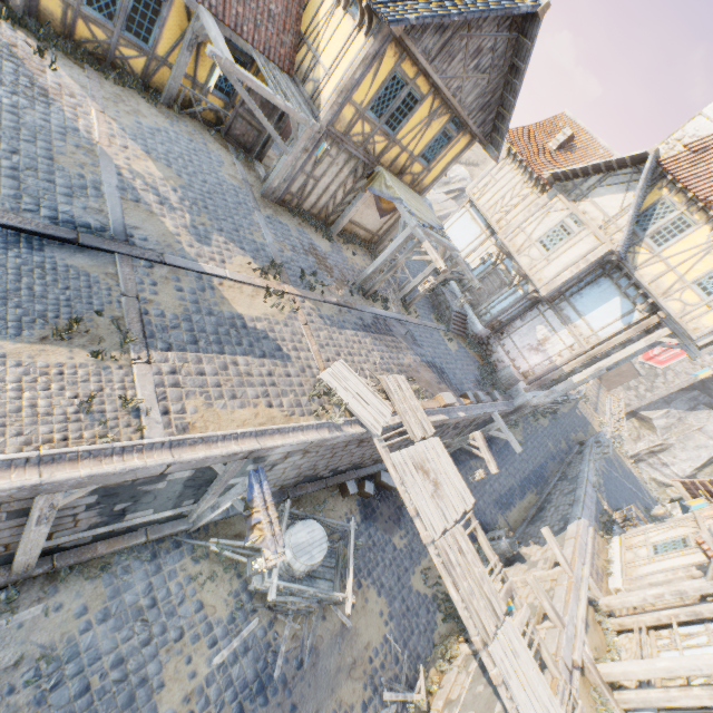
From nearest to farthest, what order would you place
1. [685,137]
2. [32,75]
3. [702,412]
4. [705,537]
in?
[32,75] → [705,537] → [685,137] → [702,412]

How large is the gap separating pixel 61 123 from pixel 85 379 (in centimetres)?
649

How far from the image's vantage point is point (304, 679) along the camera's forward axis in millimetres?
7840

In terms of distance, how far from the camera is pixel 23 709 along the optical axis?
5.23 meters

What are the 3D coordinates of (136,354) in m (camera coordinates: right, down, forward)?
(-3.65, -0.03, 5.91)

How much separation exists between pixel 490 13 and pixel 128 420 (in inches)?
491

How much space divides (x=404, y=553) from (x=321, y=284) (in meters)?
9.22

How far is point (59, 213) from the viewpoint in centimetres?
646

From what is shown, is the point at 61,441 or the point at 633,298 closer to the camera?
the point at 61,441

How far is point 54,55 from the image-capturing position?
8.49 meters

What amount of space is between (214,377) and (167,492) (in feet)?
7.34

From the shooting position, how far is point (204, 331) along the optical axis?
7.16 m

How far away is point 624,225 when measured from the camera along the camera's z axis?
14.3 metres

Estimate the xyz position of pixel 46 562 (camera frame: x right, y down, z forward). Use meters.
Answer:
(-5.17, 3.43, 5.95)

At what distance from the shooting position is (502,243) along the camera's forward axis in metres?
17.7

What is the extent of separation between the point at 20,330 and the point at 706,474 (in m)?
54.5

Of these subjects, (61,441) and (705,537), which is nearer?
(61,441)

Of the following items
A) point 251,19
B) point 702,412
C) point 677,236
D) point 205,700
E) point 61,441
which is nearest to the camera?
point 61,441

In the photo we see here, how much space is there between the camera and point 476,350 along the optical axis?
1770 centimetres

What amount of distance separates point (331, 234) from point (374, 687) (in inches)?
546

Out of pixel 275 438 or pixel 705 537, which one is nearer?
pixel 275 438

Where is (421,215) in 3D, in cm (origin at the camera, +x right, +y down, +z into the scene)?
(229, -495, 1252)

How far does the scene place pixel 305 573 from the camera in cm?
779
